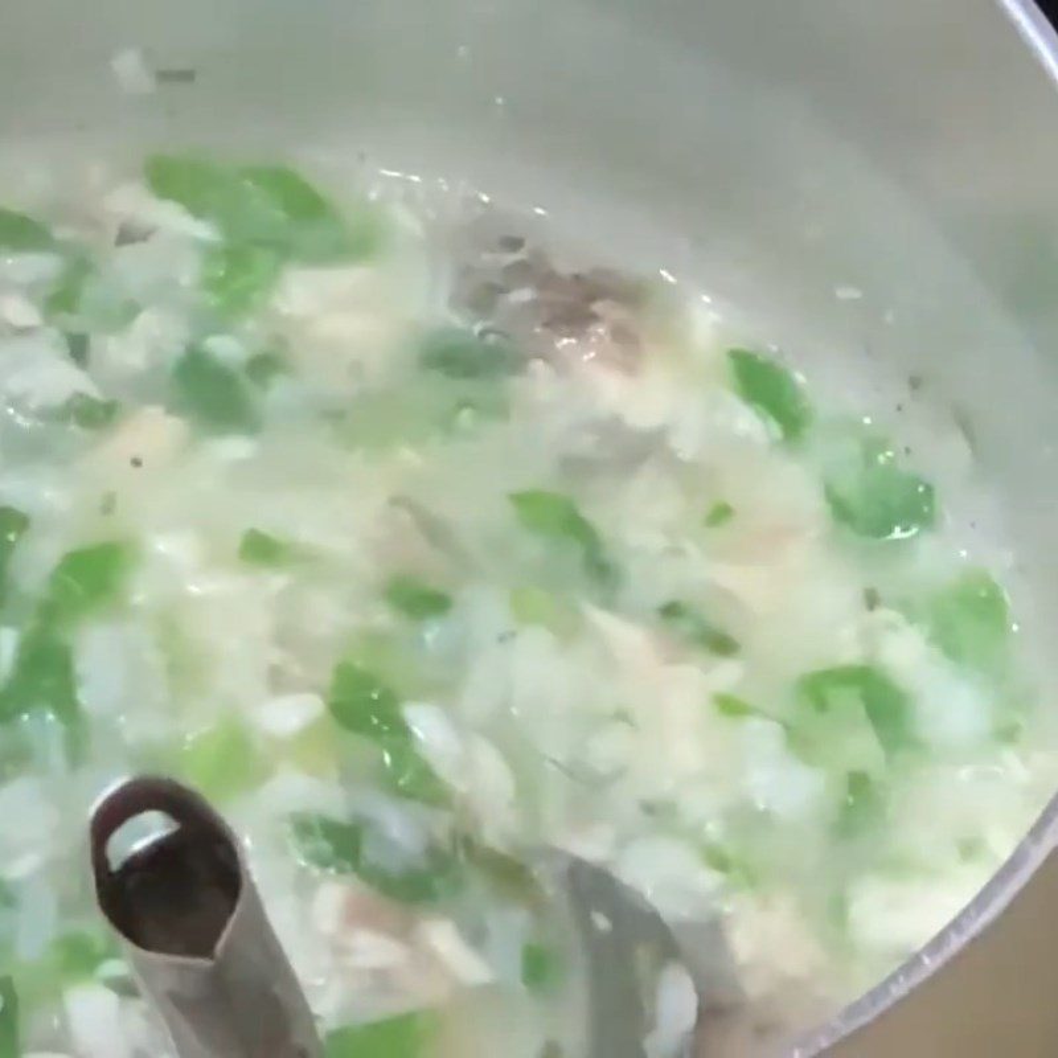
The Euclidean distance from the surface at <155, 620> to the green vegetable piece at <262, 208> measures 0.07 m.
From the look of it, the surface at <936, 406> is 0.40 m from the camera.
From where the picture was taken, the green vegetable piece at <262, 208> is about 0.43 m away.
From the lens, the surface at <155, 620> is about 0.39 m away.
The surface at <755, 3> sits 0.39 m from the camera.
Measured from the camera, the surface at <668, 311> is 0.43 m away.
